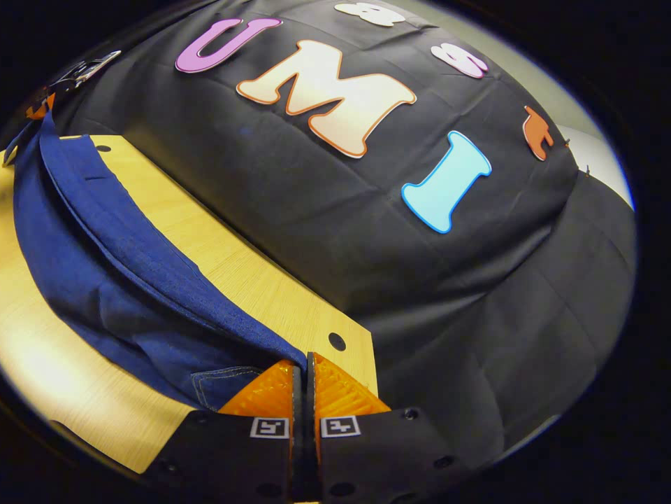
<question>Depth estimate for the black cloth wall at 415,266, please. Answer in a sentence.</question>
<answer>The estimated depth of the black cloth wall at 415,266 from the camera is 56.6 cm.</answer>
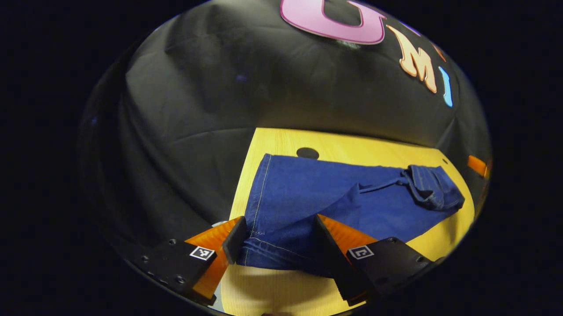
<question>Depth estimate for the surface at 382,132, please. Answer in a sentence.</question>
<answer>The estimated depth of the surface at 382,132 from the camera is 43.5 cm.</answer>
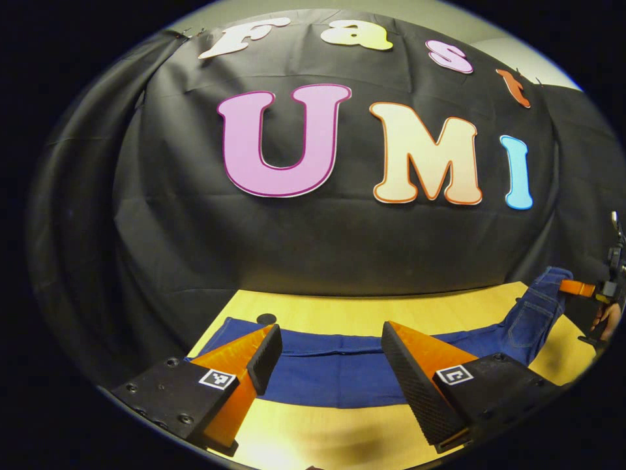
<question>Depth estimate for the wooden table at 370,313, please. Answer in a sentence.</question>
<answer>The estimated depth of the wooden table at 370,313 from the camera is 54.9 cm.</answer>
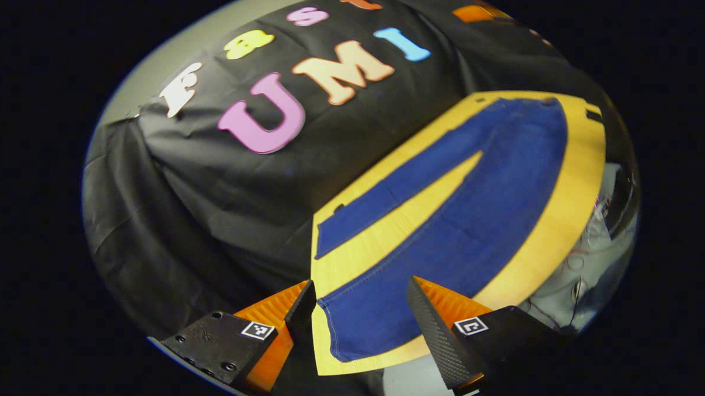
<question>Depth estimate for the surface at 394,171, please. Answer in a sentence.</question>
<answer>The estimated depth of the surface at 394,171 from the camera is 66.9 cm.</answer>
